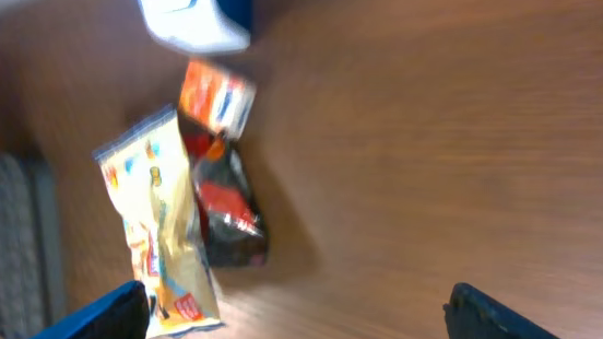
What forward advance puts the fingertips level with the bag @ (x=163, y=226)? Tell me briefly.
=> 210 millimeters.
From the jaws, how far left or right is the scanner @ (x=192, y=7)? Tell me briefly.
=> Should be 88 millimeters left.
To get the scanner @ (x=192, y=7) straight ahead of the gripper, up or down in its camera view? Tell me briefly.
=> Up, in its own frame.
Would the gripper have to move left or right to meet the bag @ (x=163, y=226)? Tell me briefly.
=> Confirmed: left.
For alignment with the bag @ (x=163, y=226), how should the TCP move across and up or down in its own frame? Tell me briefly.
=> Shift 127 millimeters left and 117 millimeters down.
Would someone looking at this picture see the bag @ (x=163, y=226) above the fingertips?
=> Yes.
